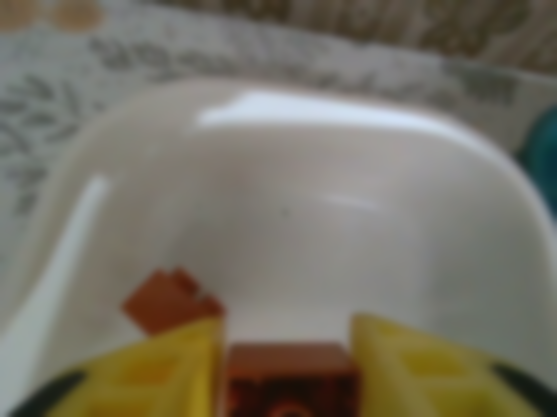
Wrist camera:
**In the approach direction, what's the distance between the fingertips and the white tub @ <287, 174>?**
Approx. 8.2 cm

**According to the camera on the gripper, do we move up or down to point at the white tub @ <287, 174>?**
Up

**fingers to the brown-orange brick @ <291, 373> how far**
Approx. 2.2 cm

